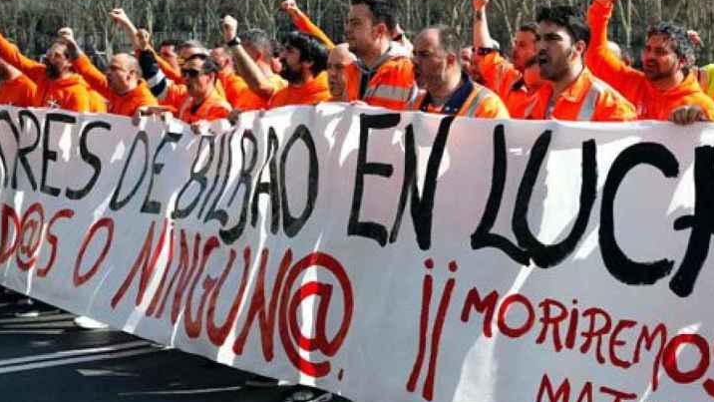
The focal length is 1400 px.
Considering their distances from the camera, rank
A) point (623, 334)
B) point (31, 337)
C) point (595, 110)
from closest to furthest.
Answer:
point (623, 334) < point (595, 110) < point (31, 337)

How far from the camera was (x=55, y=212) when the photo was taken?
8626 millimetres

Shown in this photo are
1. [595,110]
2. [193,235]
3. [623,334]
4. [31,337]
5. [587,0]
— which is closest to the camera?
[623,334]

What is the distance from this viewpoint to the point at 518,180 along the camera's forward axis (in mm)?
5409

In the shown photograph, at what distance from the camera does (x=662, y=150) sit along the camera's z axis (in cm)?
494

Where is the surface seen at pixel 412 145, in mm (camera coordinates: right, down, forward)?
(234, -236, 5936)

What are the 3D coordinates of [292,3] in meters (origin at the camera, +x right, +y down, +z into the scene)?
(-0.47, -1.44, 10.24)

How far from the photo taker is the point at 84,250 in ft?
26.7

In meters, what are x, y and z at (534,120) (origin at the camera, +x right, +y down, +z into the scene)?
(0.71, -0.32, 5.60)

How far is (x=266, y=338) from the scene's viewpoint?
644 cm

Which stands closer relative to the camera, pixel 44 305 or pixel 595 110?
pixel 595 110

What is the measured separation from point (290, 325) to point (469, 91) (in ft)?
4.32

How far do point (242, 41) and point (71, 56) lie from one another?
1518mm

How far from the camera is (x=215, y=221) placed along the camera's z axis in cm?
708

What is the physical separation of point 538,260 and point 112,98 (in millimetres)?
5135

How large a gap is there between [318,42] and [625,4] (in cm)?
4798

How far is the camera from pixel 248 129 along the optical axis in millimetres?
7075

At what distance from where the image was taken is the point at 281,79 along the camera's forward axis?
31.8 feet

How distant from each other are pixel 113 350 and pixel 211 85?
169cm

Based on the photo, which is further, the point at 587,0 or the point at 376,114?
the point at 587,0

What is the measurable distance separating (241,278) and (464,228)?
5.02 feet

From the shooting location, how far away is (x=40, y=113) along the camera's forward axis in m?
9.10

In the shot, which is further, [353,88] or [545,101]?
[353,88]
